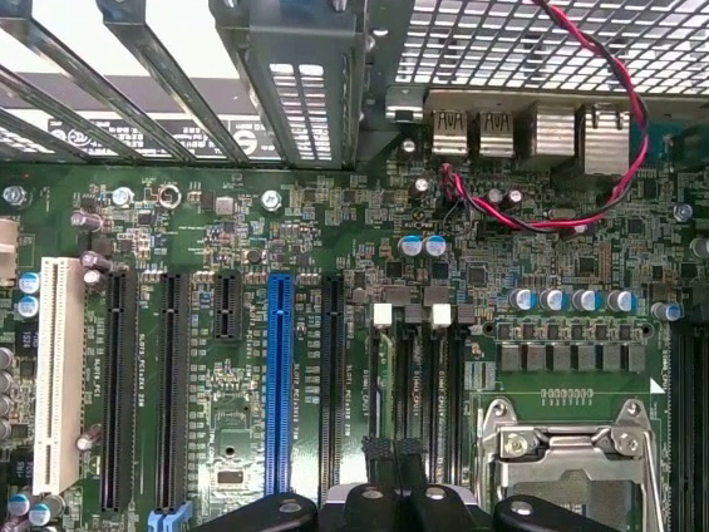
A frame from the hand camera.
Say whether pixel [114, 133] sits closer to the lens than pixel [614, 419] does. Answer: Yep.
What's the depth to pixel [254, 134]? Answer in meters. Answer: Approximately 0.163 m.
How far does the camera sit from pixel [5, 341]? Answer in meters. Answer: Roughly 0.196 m from the viewpoint.
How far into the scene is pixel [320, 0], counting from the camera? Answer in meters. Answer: Around 0.091 m.
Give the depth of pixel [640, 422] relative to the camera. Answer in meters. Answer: Estimated at 0.200 m.
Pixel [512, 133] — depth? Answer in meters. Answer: That's 0.188 m.
